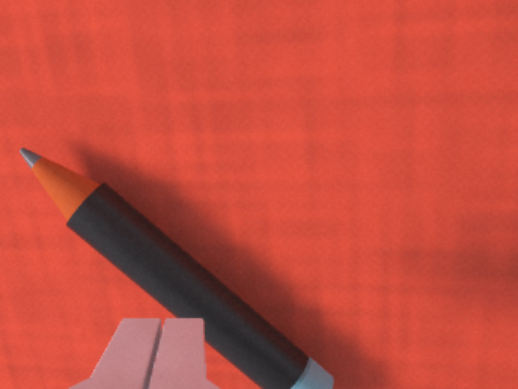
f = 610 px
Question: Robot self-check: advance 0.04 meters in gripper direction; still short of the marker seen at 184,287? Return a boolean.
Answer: False

